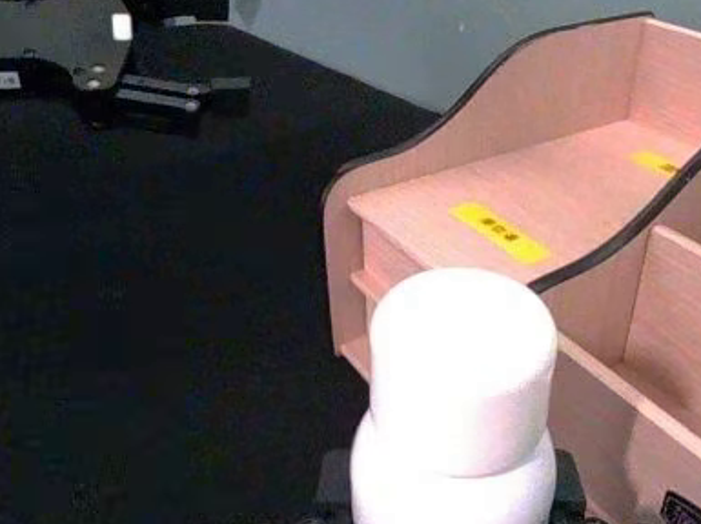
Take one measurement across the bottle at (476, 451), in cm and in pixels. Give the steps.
Actual size ≈ 3.8 cm
Opposite edges: (352, 450), (552, 452)
Size in the image = √((552 - 352)² + (452 - 450)²) = 200 px
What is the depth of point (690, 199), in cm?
25.0
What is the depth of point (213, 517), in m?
0.27
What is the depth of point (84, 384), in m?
0.33
